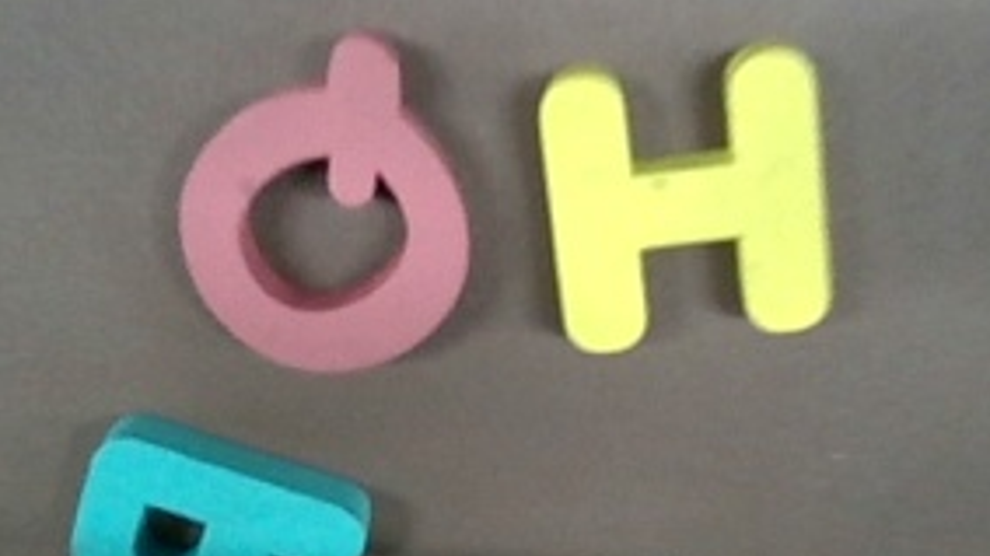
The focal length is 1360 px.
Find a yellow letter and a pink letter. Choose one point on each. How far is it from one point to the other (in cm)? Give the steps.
Yellow letter: at (757, 194), depth ≈ 14.3 cm
Pink letter: at (344, 124), depth ≈ 14.5 cm
Offset across the image ≈ 4.4 cm
Depth offset = 14.5 - 14.3 = 0.2 cm
Distance = sqrt(offset across the image^2 + depth offset^2) = sqrt(4.4^2 + 0.2^2) = 4.4 cm
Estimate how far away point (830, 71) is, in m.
0.148
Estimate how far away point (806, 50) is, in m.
0.148
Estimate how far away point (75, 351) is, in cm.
16.3
